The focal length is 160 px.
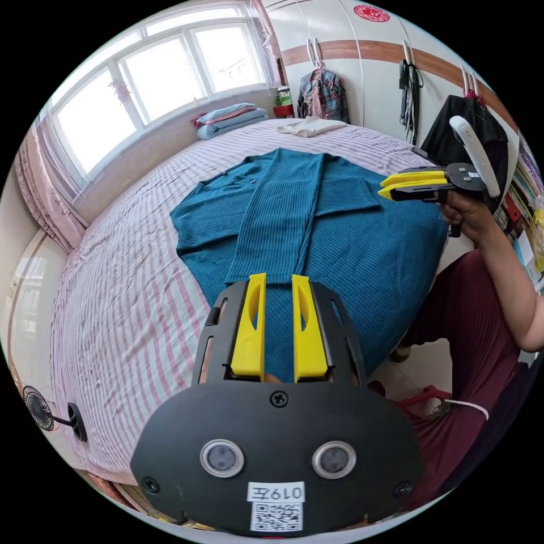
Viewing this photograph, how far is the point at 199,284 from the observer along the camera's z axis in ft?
1.179

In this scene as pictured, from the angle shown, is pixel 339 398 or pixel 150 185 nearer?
pixel 339 398

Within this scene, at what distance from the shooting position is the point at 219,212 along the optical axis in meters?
0.481

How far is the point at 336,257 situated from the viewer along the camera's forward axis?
1.044 ft

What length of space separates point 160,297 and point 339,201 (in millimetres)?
582

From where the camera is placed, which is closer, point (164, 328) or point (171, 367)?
point (171, 367)

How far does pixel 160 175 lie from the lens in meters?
1.047

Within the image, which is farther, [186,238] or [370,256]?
[186,238]

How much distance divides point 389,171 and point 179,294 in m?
0.864

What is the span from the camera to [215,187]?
23.53 inches

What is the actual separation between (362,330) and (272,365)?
0.165m

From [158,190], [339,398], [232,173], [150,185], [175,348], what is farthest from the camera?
[150,185]

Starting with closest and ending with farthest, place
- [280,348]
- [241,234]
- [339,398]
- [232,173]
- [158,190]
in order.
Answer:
[339,398], [280,348], [241,234], [232,173], [158,190]

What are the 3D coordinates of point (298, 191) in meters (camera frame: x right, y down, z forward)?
(0.075, -0.264, 0.453)

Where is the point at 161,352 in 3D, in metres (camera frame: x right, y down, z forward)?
(-0.270, 0.183, 0.300)

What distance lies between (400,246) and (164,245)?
2.382ft

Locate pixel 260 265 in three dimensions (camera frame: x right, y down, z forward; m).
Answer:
(-0.029, -0.025, 0.348)

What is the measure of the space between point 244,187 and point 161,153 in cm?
219.2

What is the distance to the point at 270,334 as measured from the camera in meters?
0.273

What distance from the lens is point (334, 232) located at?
0.359 meters

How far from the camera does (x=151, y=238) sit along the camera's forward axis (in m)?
0.556

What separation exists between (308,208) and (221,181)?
1.530ft

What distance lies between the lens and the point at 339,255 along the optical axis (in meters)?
0.319
